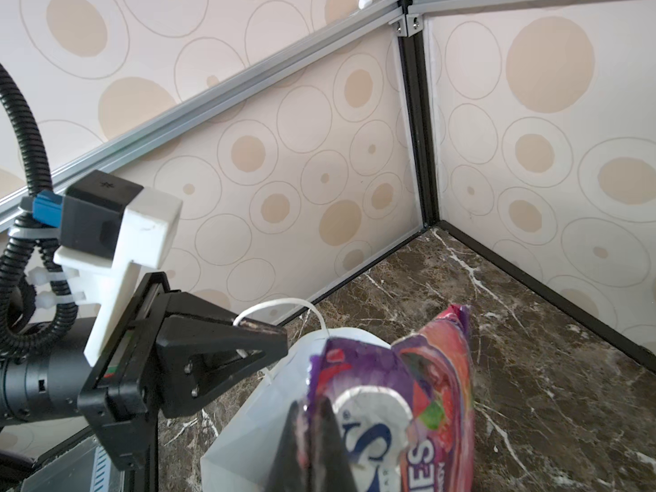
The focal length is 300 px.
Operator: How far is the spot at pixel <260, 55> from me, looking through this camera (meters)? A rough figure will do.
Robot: 0.44 meters
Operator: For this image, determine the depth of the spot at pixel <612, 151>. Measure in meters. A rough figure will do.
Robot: 0.37 meters
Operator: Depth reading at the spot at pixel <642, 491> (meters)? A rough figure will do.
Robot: 0.35 meters
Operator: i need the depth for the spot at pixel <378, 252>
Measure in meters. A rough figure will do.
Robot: 0.76 meters
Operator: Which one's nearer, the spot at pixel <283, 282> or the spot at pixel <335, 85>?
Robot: the spot at pixel <335, 85>
